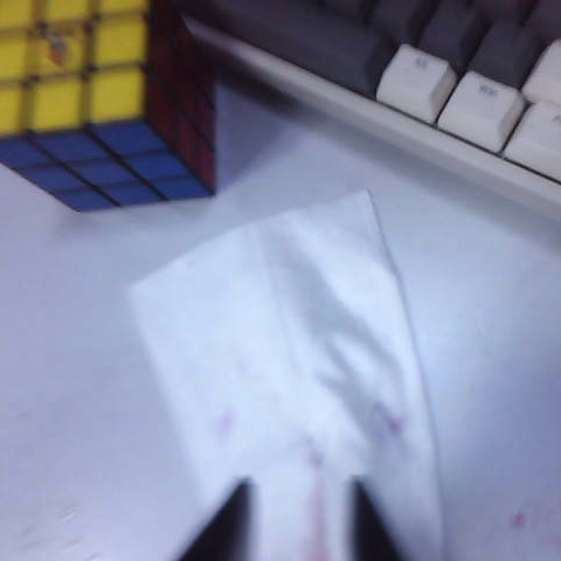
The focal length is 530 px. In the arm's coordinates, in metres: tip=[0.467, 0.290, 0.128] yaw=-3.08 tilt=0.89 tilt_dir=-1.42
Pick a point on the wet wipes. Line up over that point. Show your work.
Wet wipes: at (293, 373)
Going straight down, the gripper lands at: (354, 476)
Offset right in the picture ~ -0.023 m
Offset up in the picture ~ 0.034 m
Picture right, in the arm's axes = (cos(yaw), sin(yaw)) = (cos(-3.08), sin(-3.08)) = (-0.998, -0.062)
Picture up, in the arm's axes = (-sin(yaw), cos(yaw)) = (0.062, -0.998)
Move = offset right * picture right + offset up * picture up = -0.023 * (-0.998, -0.062) + 0.034 * (0.062, -0.998) = (0.025, -0.033) m
New position = tip + move = (0.467, 0.290) + (0.025, -0.033) = (0.492, 0.257) m
Distance to move = sqrt(0.025**2 + (-0.033)**2) = 0.041 m
Lined up before the move (within 0.02 m)? 0.041 >= 0.02, so no
